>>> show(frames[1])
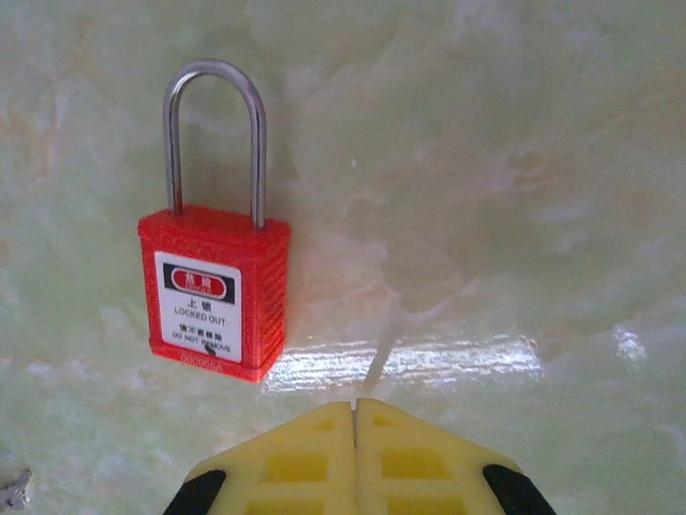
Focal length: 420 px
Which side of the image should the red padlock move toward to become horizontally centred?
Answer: right
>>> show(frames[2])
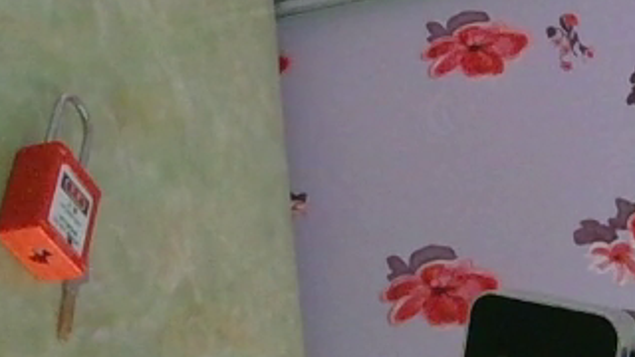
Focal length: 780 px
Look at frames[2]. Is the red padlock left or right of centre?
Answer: left
